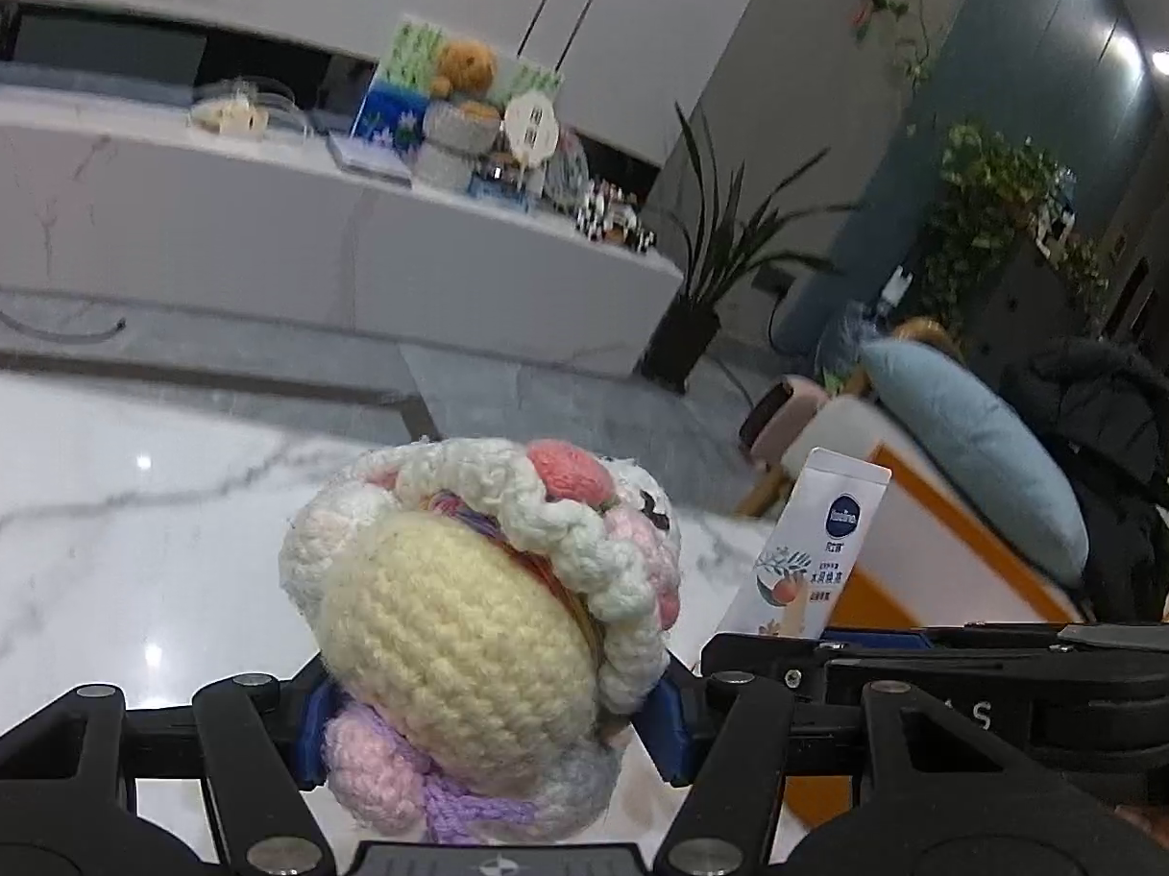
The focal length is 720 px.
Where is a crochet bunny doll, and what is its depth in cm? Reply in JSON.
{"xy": [487, 595], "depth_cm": 10.3}
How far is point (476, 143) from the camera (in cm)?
127.3
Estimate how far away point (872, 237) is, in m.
2.03
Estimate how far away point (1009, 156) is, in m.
1.80
